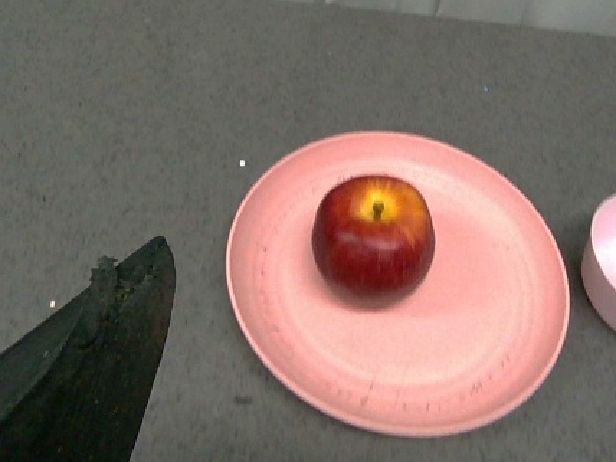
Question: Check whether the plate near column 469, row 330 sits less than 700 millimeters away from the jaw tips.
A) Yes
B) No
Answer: A)

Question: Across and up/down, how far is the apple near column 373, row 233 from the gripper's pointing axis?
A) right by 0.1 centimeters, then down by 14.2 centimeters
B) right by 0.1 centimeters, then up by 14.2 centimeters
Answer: A)

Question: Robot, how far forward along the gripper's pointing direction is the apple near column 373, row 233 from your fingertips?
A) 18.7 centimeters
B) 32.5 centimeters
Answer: A)

